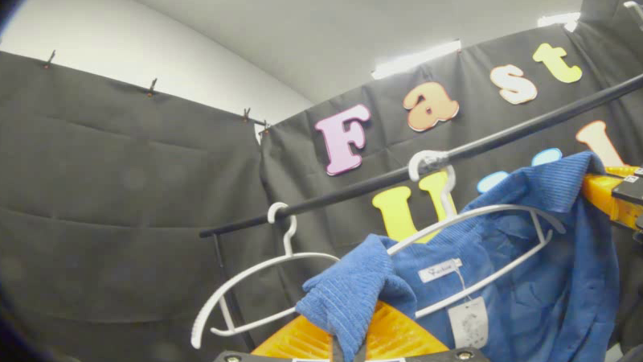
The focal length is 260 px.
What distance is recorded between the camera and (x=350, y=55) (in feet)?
7.25

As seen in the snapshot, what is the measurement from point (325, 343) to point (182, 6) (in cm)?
236.0

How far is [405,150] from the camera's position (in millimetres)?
1022

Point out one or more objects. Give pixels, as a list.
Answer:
- blue corduroy jacket [518, 287]
- empty hanger [252, 287]
- white hanger [474, 213]

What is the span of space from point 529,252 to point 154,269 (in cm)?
101.4

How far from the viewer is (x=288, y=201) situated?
121.0 centimetres

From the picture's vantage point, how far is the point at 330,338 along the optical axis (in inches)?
3.73

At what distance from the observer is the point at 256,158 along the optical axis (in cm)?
136.2

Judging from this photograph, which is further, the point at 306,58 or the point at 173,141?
the point at 306,58

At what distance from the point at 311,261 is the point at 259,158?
685 millimetres

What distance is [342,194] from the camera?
35.4 centimetres

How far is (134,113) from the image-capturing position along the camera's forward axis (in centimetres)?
87.4

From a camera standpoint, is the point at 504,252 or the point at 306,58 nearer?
the point at 504,252

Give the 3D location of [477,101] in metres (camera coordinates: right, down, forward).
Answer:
(0.642, -0.366, 0.876)

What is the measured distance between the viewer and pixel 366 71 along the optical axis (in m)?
2.43

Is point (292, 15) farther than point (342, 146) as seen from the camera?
Yes

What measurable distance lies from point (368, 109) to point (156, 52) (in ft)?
4.77

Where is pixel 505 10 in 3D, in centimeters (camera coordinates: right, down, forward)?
(162.9, -172.9, 135.7)
